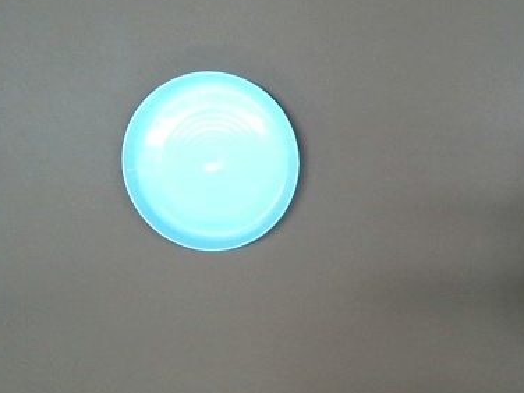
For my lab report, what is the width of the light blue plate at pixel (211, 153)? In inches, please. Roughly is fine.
It's about 7in across.
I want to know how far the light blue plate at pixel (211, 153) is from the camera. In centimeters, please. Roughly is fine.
The camera is 58cm from the light blue plate at pixel (211, 153).
